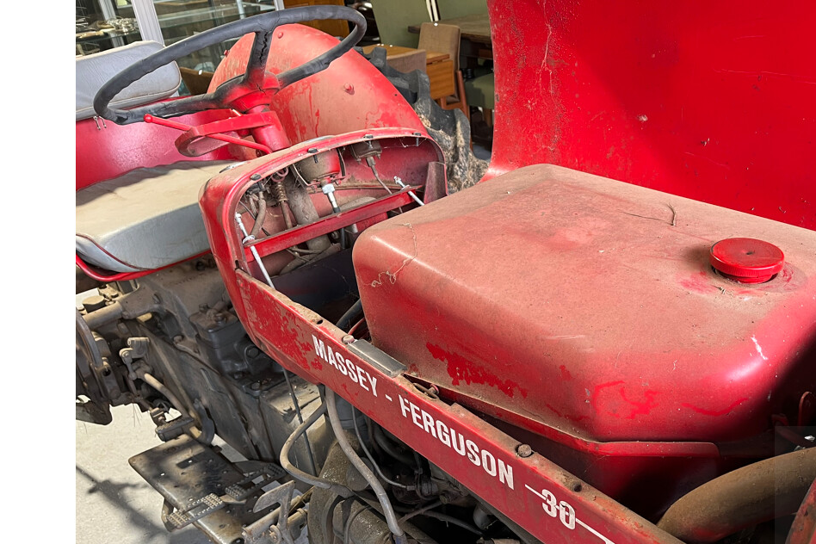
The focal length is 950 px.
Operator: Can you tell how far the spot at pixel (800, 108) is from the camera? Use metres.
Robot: The spot at pixel (800, 108) sits about 1.567 m away.
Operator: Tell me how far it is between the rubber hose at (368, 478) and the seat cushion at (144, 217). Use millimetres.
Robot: They're about 833 mm apart.
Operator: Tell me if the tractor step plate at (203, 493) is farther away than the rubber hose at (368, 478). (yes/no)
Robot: Yes
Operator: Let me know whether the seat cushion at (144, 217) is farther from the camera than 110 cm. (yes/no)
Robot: Yes
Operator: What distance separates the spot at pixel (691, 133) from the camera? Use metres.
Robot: 1.734 m from the camera.
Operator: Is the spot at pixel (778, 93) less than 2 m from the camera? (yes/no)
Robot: Yes
